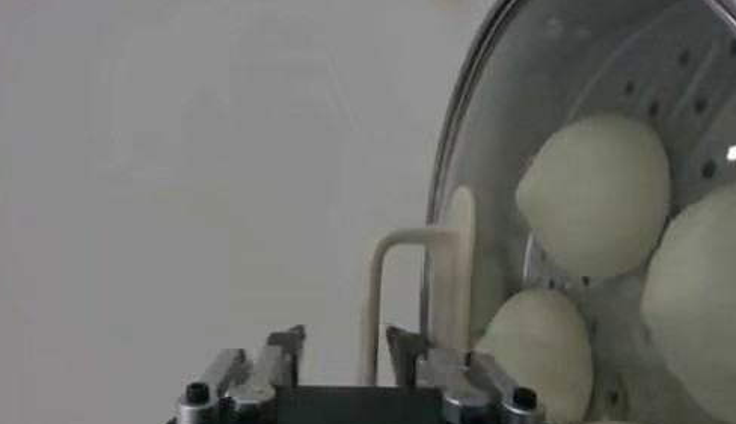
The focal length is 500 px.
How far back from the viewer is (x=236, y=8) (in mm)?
518

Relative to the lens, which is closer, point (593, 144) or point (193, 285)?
point (593, 144)

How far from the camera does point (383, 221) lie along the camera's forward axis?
0.522 m

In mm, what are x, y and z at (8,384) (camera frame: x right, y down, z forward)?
(-359, 172, 461)

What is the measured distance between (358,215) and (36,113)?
351 mm

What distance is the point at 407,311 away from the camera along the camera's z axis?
527mm

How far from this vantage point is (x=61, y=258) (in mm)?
478

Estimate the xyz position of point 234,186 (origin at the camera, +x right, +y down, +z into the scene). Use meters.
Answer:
(-0.138, -0.026, 0.504)

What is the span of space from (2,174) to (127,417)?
0.280 meters

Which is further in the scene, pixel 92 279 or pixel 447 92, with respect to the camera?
pixel 447 92

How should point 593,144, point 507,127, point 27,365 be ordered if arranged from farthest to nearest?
1. point 27,365
2. point 507,127
3. point 593,144

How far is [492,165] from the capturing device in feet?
1.061

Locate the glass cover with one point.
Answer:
(522, 89)

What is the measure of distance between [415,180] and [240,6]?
0.857 feet

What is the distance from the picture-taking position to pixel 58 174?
1.592ft

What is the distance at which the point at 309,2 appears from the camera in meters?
0.530

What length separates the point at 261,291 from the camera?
19.64 inches

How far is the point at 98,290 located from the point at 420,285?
328mm
